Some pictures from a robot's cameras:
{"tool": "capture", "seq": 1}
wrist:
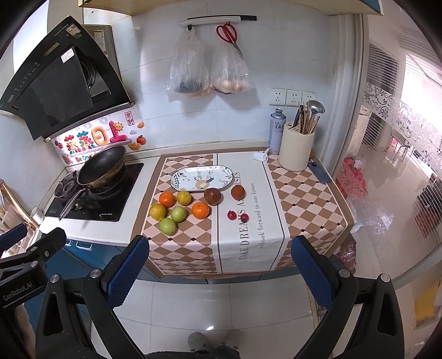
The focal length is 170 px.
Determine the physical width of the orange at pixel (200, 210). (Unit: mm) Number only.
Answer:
69
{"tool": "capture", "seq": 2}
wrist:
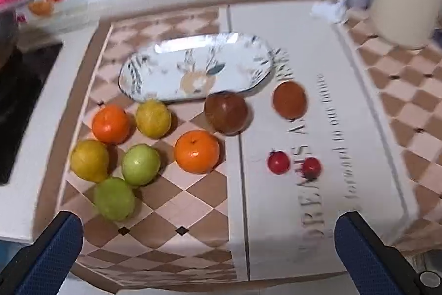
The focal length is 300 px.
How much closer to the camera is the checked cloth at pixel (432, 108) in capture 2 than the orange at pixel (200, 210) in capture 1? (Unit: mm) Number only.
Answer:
169
